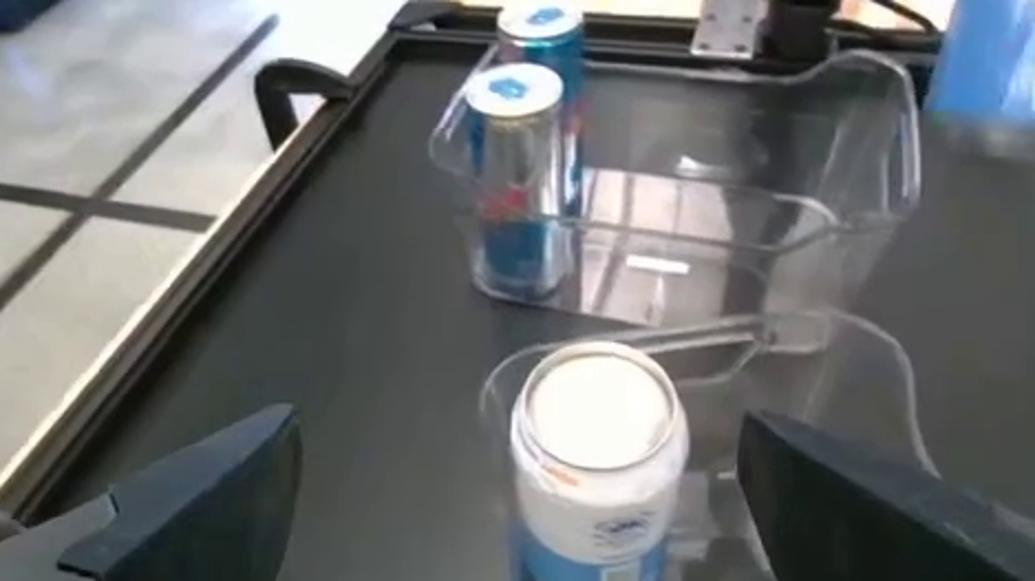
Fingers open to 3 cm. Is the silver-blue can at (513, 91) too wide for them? yep
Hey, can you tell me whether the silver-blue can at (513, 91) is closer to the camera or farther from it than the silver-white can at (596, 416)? farther
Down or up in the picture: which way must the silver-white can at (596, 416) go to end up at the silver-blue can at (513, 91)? up
